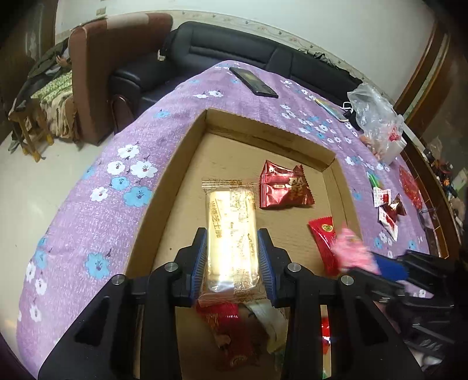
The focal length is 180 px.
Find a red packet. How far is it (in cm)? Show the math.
Position in the image: (283, 186)
Edge pixels: (284, 167), (287, 205)
Apparent span = sqrt((287 - 284)^2 + (205 - 167)^2) = 38 px
Real span: about 4.1 cm
Depth = focal length * real span / apparent span = 180 * 4.1 / 38 = 19.4 cm
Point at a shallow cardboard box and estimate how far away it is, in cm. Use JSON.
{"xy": [225, 145], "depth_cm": 23.0}
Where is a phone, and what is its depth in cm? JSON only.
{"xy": [257, 86], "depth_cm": 39.0}
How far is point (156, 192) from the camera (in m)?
0.13
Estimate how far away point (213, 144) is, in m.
0.23
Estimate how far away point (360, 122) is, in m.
0.41
